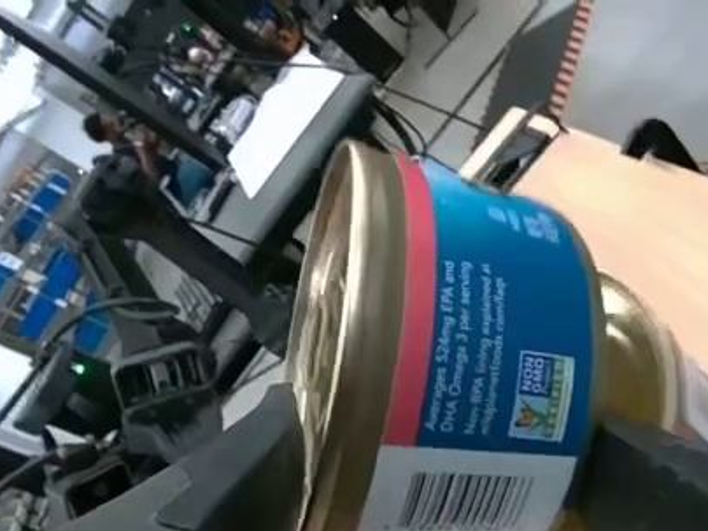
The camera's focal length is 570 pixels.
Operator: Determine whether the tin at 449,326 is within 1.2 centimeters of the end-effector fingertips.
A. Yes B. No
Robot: B
